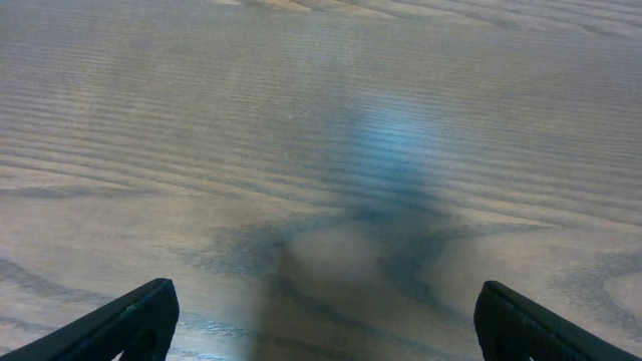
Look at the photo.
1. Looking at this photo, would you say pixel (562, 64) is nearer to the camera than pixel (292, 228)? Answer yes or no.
no
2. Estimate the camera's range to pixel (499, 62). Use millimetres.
263
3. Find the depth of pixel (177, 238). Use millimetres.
199
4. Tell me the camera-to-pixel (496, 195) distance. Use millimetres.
214
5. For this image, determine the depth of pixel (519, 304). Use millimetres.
75
